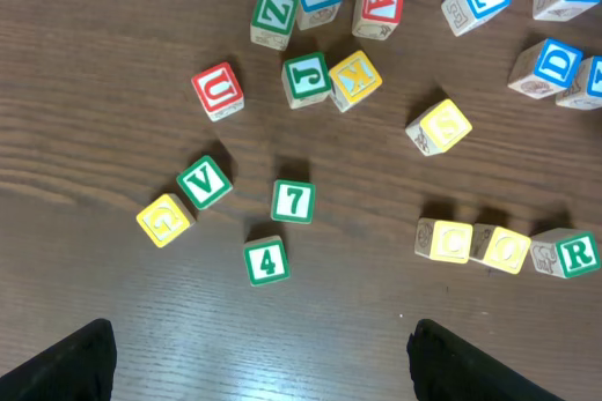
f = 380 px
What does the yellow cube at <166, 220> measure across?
1.3 inches

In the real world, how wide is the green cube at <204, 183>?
1.2 inches

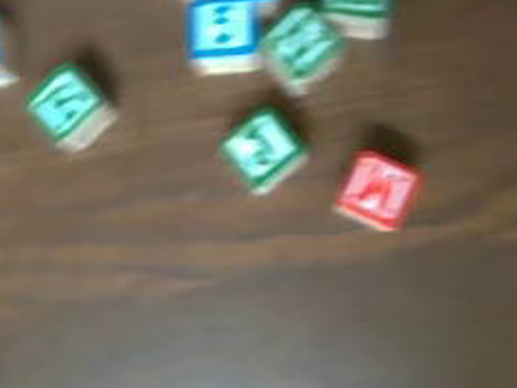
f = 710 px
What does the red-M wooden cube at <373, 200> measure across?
1.2 inches

